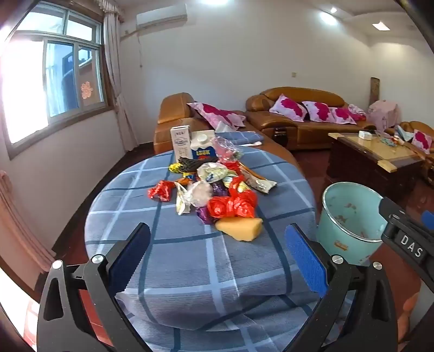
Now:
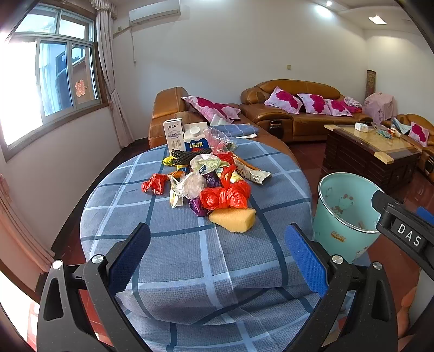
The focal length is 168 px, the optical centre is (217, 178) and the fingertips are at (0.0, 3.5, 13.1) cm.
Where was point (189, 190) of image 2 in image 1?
[197, 198]
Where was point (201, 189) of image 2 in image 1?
[209, 197]
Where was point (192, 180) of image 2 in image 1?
[200, 188]
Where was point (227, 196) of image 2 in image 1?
[235, 205]
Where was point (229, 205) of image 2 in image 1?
[236, 214]
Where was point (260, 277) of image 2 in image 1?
[265, 284]
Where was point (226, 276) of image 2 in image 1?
[233, 283]
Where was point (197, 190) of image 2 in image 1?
[205, 198]
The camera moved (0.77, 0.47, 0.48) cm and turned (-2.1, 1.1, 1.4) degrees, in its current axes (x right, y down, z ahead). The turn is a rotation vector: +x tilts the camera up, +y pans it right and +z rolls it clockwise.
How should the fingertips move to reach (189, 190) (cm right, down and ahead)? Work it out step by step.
Same point in image 1: (197, 198)
Lens distortion: small
Without the rotation = (197, 198) rotated by (2.1, -1.1, -1.4) degrees = (194, 192)
Disparity in x = 194 - 189 = 5 px, too small to triangulate
Depth ≈ 28.1 cm
Right of the camera = (x - centre x) * depth / focal length = (189 - 217) * 28.1 / 168 = -4.7 cm
Down from the camera = (y - centre y) * depth / focal length = (190 - 178) * 28.1 / 168 = 2.0 cm
From the fingertips = (right, down, depth) - fingertips = (-4.7, 2.0, 28.1) - (0.0, 3.5, 13.1) = (-4.7, -1.5, 15.0) cm
If I closed now, would that point be between the fingertips? no
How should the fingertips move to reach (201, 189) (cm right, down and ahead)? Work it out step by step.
Same point in image 1: (209, 197)
Lens distortion: small
Without the rotation = (209, 197) rotated by (2.1, -1.1, -1.4) degrees = (206, 191)
Disparity in x = 206 - 201 = 5 px, too small to triangulate
Depth ≈ 28.6 cm
Right of the camera = (x - centre x) * depth / focal length = (201 - 217) * 28.6 / 168 = -2.7 cm
Down from the camera = (y - centre y) * depth / focal length = (189 - 178) * 28.6 / 168 = 1.9 cm
From the fingertips = (right, down, depth) - fingertips = (-2.7, 1.9, 28.6) - (0.0, 3.5, 13.1) = (-2.7, -1.6, 15.5) cm
If I closed now, would that point be between the fingertips? no
